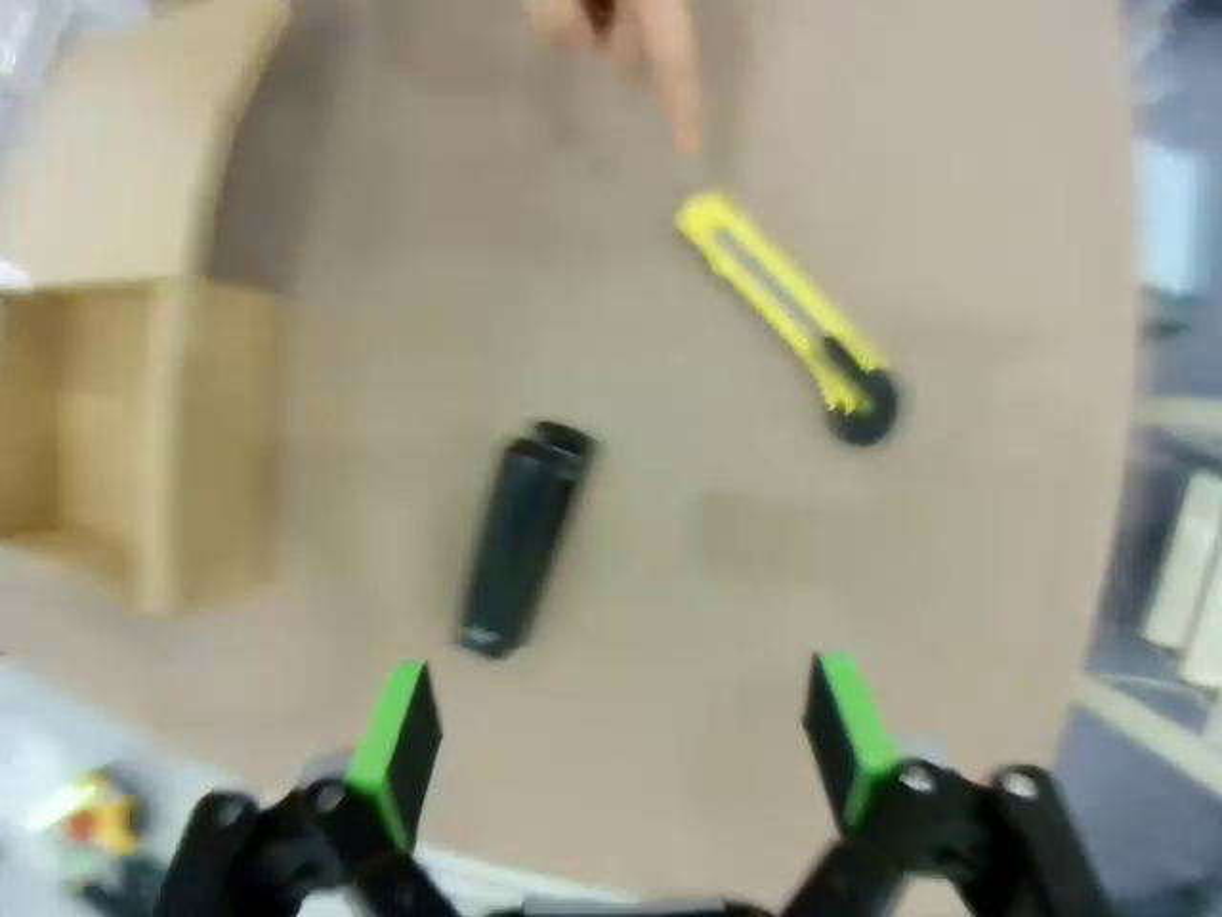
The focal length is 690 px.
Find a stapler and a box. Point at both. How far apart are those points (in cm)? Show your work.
Stapler: pixel (520, 537), depth ≈ 31.1 cm
Box: pixel (115, 383), depth ≈ 41.4 cm
Gap across the image ≈ 33.8 cm
Depth gap = 41.4 - 31.1 = 10.3 cm
Straight-line distance = √(gap across the image² + depth gap²) = √(33.8² + 10.3²) = 35.3 cm
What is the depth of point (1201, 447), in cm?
89.9
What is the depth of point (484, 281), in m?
0.353
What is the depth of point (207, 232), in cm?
38.8
